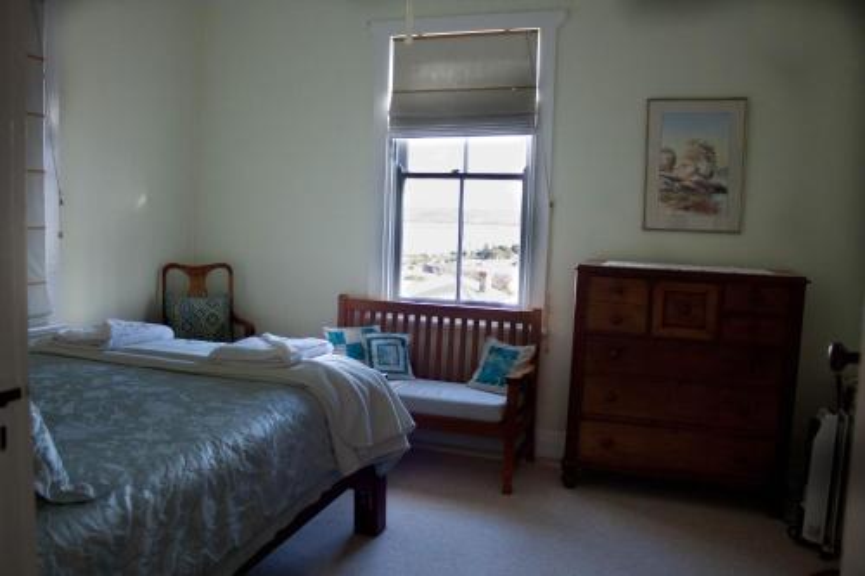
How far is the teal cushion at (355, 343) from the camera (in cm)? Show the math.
Edges: (323, 333), (380, 331)
Physical size ~ 34.9 cm
Size in pixels = sqrt((380 - 323)**2 + (333 - 331)**2) = 57 px
Focal length ~ 660 px
Depth = focal length * physical size / size in pixels = 660 * 34.9 / 57 = 404.1 cm
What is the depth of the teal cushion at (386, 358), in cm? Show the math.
Edges: (366, 354), (410, 354)
Physical size ~ 27.0 cm
Size in pixels = 410 - 366 = 44 px
Depth = focal length * physical size / size in pixels = 660 * 27.0 / 44 = 405.0 cm
